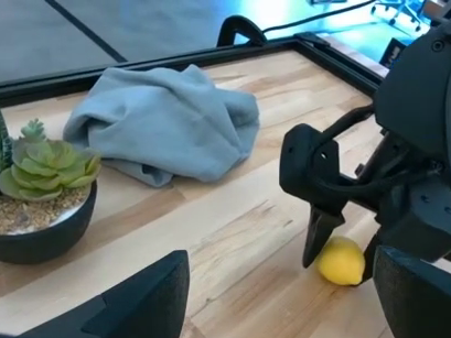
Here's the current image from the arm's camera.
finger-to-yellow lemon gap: 23.7 centimetres
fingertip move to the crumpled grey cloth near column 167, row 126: left by 9.6 centimetres, up by 0.2 centimetres, forward by 28.2 centimetres
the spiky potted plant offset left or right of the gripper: left by 17.9 centimetres
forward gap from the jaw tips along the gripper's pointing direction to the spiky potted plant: 13.4 centimetres
